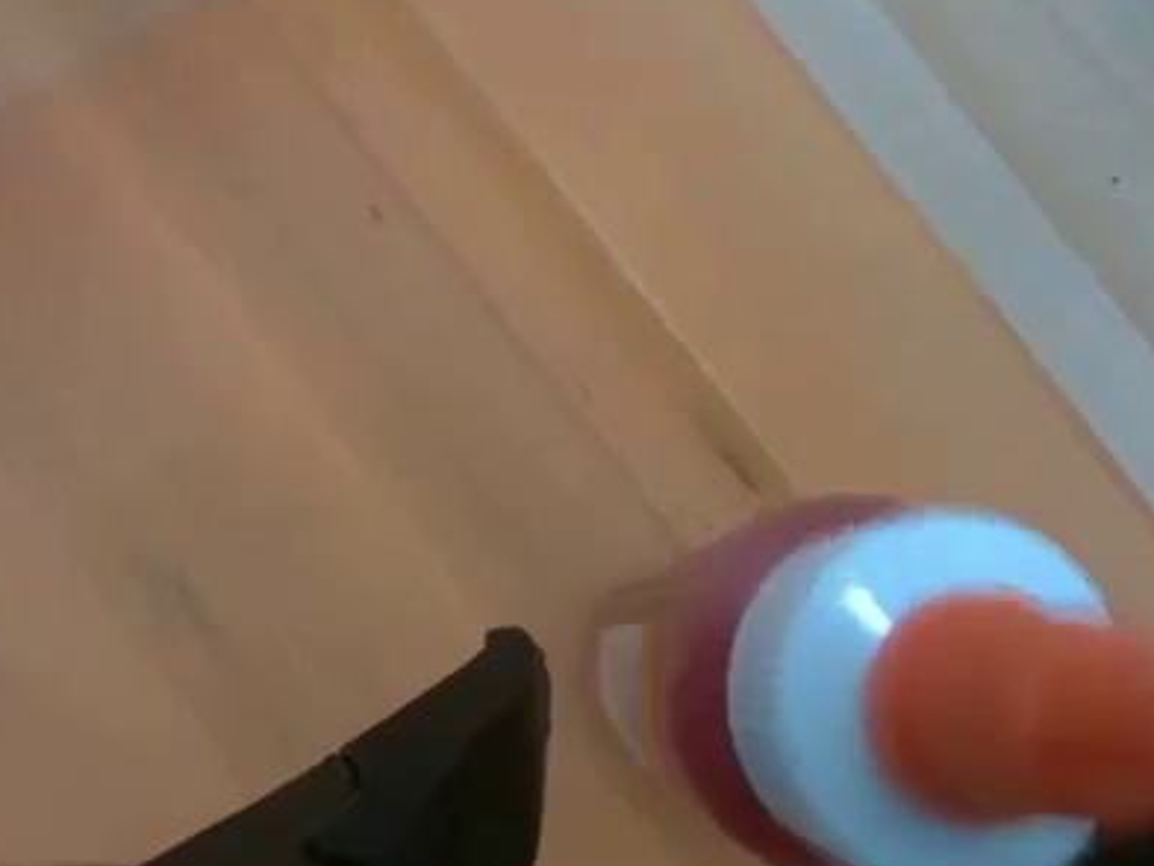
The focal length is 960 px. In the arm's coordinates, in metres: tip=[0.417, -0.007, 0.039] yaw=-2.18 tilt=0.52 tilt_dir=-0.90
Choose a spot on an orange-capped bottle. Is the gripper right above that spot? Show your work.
Orange-capped bottle: at (878, 681)
Going straight down, the gripper lands at: (762, 664)
Error right in the picture: about -0.003 m
Error up in the picture: about 0.000 m
Picture right, in the arm's axes = (cos(yaw), sin(yaw)) = (cos(-2.18), sin(-2.18)) = (-0.572, -0.820)
Picture up, in the arm's axes = (-sin(yaw), cos(yaw)) = (0.820, -0.572)
Move = error right * picture right + error up * picture up = -0.003 * (-0.572, -0.820) + 0.000 * (0.820, -0.572) = (0.002, 0.002) m
New position = tip + move = (0.417, -0.007) + (0.002, 0.002) = (0.419, -0.005) m
Distance to move = sqrt(0.002^2 + 0.002^2) = 0.003 m
Lined up (within 0.02 m)? 0.003 < 0.02, so yes
